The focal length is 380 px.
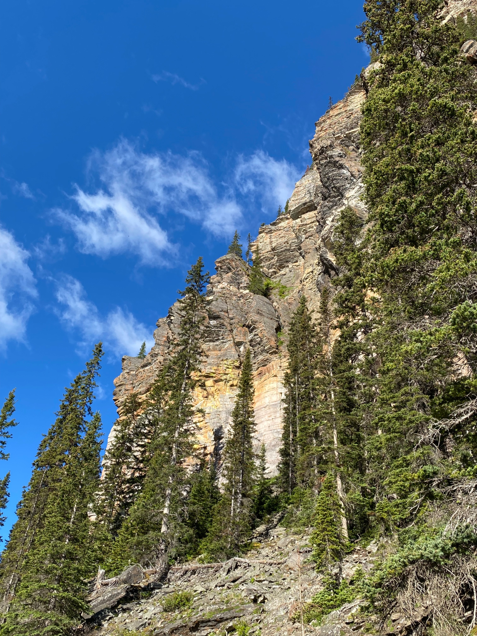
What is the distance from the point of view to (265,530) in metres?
28.6

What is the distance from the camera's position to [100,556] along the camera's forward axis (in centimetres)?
2444

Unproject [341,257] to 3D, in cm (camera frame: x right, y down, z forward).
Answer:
(789, -465, 2911)

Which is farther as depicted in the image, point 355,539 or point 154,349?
point 154,349

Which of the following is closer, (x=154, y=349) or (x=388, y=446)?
(x=388, y=446)

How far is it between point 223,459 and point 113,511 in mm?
11862

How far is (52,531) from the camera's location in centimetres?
1848

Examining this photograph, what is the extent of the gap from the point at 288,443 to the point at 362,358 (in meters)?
12.4

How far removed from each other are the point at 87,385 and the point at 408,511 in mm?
33131

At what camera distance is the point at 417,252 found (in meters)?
10.8

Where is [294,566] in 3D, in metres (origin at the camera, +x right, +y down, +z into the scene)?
(2.35, 10.40, 15.94)

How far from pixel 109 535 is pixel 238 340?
30.4 metres

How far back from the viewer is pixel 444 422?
914 cm

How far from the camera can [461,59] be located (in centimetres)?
1446

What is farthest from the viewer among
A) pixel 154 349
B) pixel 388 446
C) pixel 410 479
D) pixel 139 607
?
pixel 154 349

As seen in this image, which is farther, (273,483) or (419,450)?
(273,483)

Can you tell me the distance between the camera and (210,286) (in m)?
63.7

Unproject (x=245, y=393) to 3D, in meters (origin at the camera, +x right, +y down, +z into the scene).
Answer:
(0.59, 6.86, 34.53)

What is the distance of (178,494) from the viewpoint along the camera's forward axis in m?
23.4

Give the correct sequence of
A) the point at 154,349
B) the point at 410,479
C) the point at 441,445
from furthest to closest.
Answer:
the point at 154,349
the point at 441,445
the point at 410,479

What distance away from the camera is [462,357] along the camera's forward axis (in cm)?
1133

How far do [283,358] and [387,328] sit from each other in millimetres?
37528

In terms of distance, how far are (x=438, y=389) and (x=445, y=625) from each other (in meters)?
7.97
